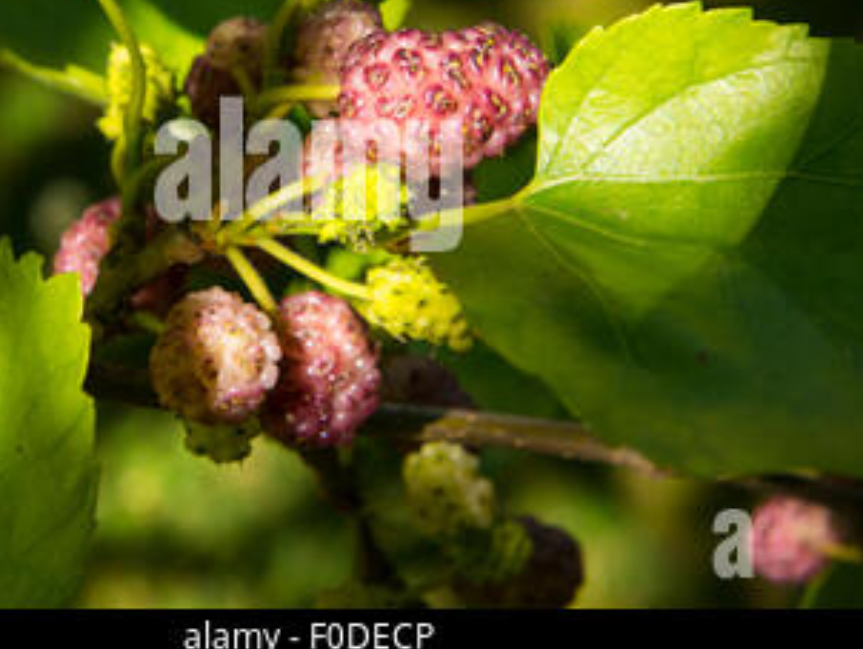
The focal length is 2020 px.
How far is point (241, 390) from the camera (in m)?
0.199
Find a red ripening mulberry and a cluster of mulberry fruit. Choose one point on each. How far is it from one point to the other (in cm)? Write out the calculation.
Red ripening mulberry: pixel (444, 92), depth ≈ 19.0 cm
Cluster of mulberry fruit: pixel (341, 210), depth ≈ 19.4 cm
Difference across the image ≈ 1.5 cm
Depth difference = 19.4 - 19.0 = 0.4 cm
Total distance = √(difference across the image² + depth difference²) = √(1.5² + 0.4²) = 1.6 cm
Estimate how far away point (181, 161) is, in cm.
21.0
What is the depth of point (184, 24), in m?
0.261
